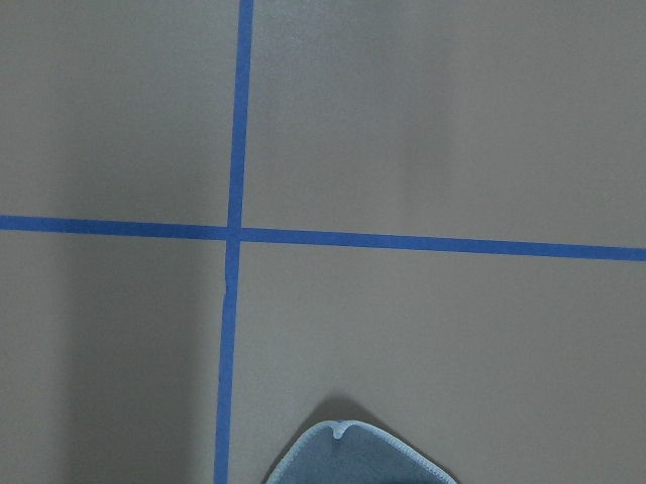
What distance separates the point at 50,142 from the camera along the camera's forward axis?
1.079ft

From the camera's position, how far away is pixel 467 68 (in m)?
0.35

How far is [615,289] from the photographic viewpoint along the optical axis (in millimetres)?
363

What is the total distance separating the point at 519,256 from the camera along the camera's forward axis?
1.170 feet

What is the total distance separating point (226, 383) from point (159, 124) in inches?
7.62

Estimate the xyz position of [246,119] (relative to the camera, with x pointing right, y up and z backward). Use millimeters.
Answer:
(-56, 88, -339)

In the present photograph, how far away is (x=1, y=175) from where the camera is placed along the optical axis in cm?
32.7

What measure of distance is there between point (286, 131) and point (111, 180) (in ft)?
0.42

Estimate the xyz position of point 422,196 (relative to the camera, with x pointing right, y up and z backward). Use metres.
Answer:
(0.074, 0.033, -0.350)

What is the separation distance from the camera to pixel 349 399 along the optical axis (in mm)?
349

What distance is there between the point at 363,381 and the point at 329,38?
10.07 inches

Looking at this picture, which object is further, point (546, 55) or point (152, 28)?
point (546, 55)

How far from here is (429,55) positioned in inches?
13.72

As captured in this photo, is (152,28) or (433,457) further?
(433,457)

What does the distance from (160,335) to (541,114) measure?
329mm

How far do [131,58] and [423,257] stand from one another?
0.840 ft

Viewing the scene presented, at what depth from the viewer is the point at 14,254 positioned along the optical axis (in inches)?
12.92

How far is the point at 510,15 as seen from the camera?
0.35 m

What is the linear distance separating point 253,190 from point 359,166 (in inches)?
3.15

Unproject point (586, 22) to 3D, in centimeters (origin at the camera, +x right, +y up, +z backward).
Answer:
(20.2, 16.8, -35.8)

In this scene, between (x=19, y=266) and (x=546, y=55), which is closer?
(x=19, y=266)
